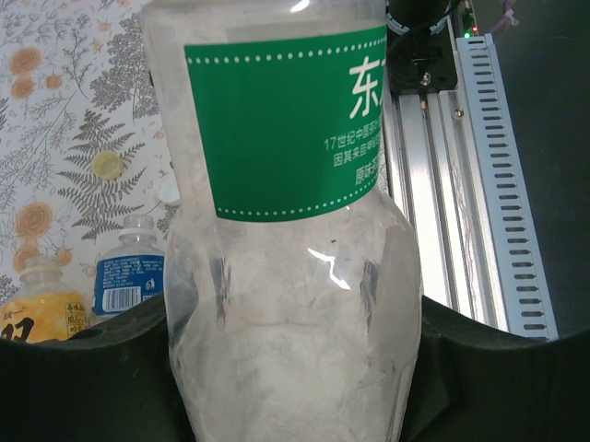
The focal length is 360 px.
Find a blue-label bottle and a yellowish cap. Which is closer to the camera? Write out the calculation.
Blue-label bottle: pixel (134, 272), depth ≈ 29.4 cm
Yellowish cap: pixel (109, 166), depth ≈ 38.9 cm
Comparison: 29.4 < 38.9
Closer to the camera: blue-label bottle
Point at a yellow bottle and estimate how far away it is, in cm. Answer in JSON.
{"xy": [41, 318], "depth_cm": 29.0}
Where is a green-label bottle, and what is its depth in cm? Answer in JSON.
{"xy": [286, 138], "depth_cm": 5.4}
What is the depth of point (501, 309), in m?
0.320
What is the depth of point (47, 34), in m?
0.454
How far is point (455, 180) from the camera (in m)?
0.357
